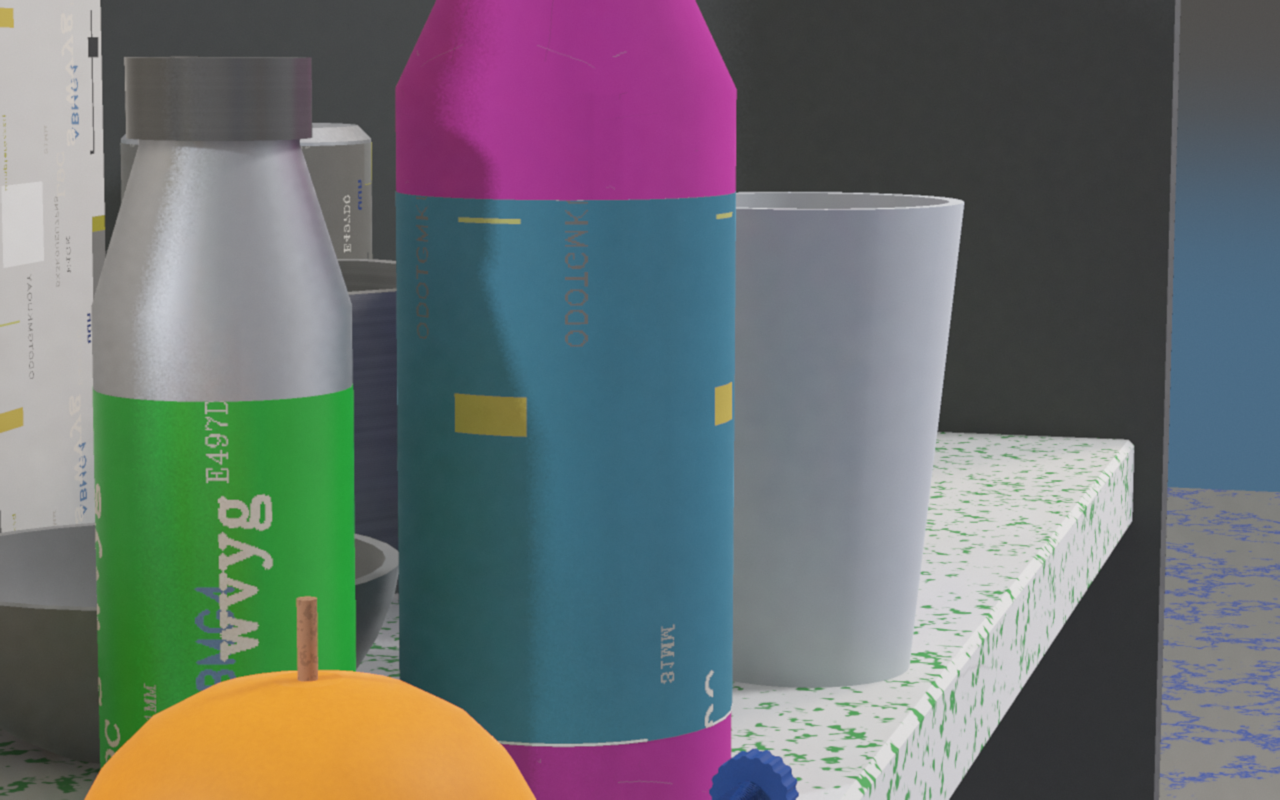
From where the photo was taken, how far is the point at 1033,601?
2.423 ft

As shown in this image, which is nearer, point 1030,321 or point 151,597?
point 151,597

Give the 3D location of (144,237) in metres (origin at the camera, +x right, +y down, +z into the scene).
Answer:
(-0.079, -0.026, 0.449)

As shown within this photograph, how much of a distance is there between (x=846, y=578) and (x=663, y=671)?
4.36 inches

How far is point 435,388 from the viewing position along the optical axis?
489 millimetres

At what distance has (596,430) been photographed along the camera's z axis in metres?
0.481

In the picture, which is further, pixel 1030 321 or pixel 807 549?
pixel 1030 321

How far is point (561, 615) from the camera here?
48.5cm

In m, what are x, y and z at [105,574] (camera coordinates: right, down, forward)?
(-0.087, 0.028, 0.459)

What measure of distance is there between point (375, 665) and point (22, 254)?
0.117 metres

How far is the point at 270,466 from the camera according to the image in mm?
449

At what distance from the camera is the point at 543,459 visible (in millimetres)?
481

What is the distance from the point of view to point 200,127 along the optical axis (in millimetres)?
446

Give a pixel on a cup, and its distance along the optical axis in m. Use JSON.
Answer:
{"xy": [835, 428], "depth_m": 0.587}

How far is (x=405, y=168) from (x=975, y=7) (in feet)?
1.676

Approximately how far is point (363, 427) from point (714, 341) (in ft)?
0.688

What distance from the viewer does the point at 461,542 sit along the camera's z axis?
1.603 feet

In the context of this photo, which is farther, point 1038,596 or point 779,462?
point 1038,596
